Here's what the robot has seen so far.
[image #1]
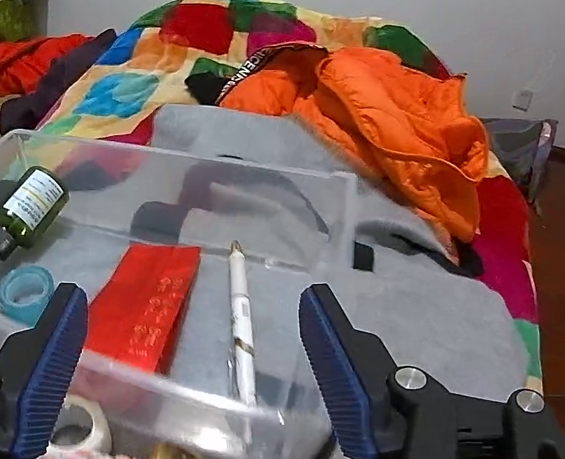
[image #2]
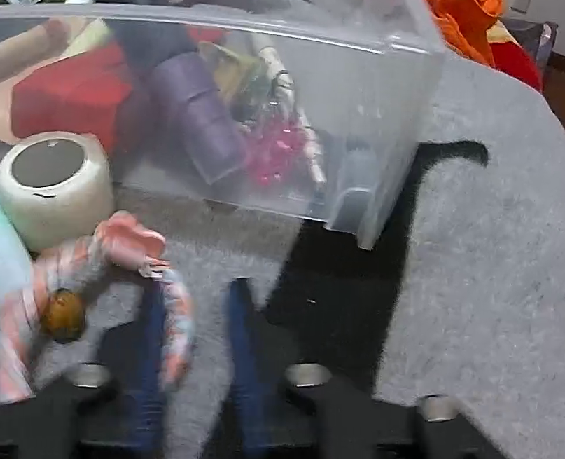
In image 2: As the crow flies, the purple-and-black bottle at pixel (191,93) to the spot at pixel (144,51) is 18 millimeters.
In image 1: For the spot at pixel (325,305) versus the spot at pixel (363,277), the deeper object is the spot at pixel (363,277).
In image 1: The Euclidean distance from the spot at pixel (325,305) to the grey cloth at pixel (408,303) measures 199 millimeters.
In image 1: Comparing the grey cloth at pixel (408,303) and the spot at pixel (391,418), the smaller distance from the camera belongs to the spot at pixel (391,418).
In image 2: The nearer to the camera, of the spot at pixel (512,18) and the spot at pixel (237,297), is the spot at pixel (237,297).
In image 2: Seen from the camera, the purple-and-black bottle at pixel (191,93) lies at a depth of 116 millimeters.
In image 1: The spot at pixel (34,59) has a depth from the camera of 1046 millimeters.
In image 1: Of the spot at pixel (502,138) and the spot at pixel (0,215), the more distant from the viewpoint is the spot at pixel (502,138).
